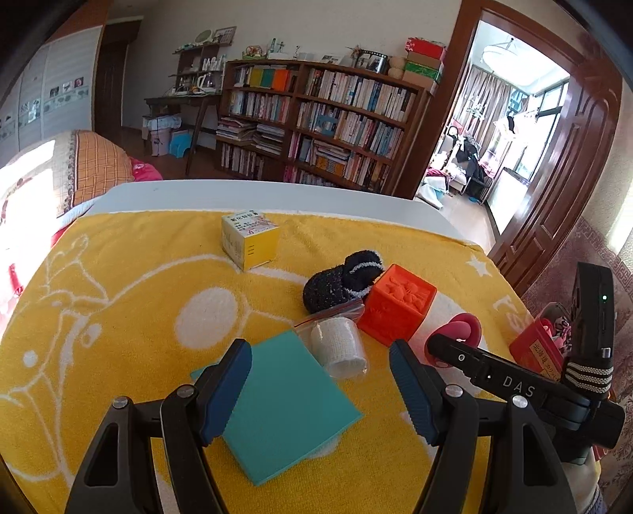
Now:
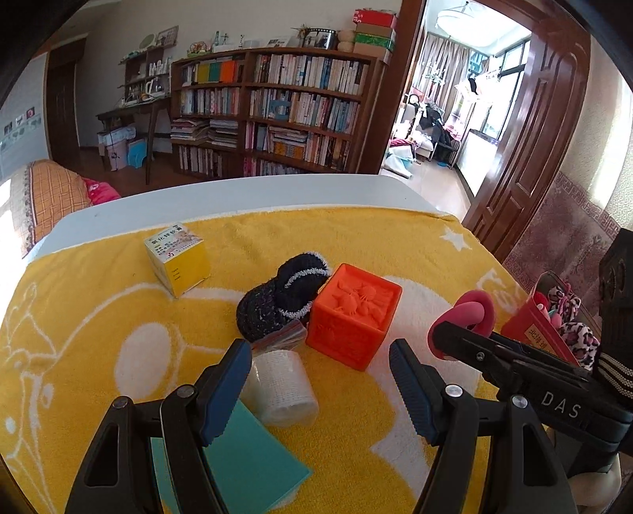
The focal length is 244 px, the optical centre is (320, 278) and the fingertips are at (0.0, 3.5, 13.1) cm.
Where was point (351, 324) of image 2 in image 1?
[400, 306]
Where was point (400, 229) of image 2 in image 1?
[433, 250]
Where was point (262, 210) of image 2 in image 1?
[319, 215]
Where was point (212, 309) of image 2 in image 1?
[276, 285]
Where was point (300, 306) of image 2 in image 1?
[362, 288]
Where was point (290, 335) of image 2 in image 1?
[352, 309]
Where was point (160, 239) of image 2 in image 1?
[238, 218]
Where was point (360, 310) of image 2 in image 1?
[406, 299]
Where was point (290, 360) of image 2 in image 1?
[350, 327]
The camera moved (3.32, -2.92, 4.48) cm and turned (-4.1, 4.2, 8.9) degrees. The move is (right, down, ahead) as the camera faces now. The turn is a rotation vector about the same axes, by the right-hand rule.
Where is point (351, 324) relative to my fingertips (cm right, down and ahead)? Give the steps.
Same point in image 1: (400, 306)
Lens distortion: small
Without the rotation = (400, 306) rotated by (4.1, -4.2, -8.9) degrees = (382, 277)
Parallax in y = 277 − 324 = -47 px
Pixels from centre = 277 − 278 = -1 px
Depth = (focal length × move down − pixels from centre × move ahead) ÷ parallax = (244 × (-2.92) − (-1) × 4.48) ÷ (-47) = (-712.48 − (-4.48)) ÷ (-47) = -708 ÷ (-47) = 15.1 cm
Right of the camera = (x − centre x) × depth ÷ focal length = (351 − 320) × 15.1 ÷ 244 = 1.9 cm
Down from the camera = (y − centre y) × depth ÷ focal length = (324 − 278) × 15.1 ÷ 244 = 2.8 cm
From the fingertips = (right, down, depth) − fingertips = (1.9, 2.8, 15.1) − (0.0, 3.5, 13.1) = (1.9, -0.7, 2.0) cm
Between the fingers? no
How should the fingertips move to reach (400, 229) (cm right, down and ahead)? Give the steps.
Same point in image 1: (433, 250)
Lens distortion: too large to triangulate
Depth by eye ≈ 34.4 cm
Right of the camera ≈ 11.9 cm
Down from the camera ≈ -7.3 cm
From the fingertips = (right, down, depth) − fingertips = (11.9, -7.3, 34.4) − (0.0, 3.5, 13.1) = (11.9, -10.8, 21.3) cm
Between the fingers? no
